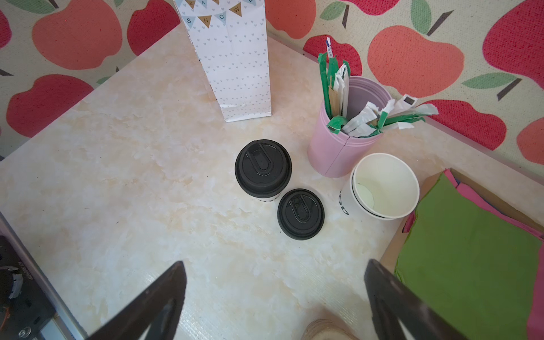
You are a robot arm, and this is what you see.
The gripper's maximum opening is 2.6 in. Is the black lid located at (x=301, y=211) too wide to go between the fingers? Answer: yes
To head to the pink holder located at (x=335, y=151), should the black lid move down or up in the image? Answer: up
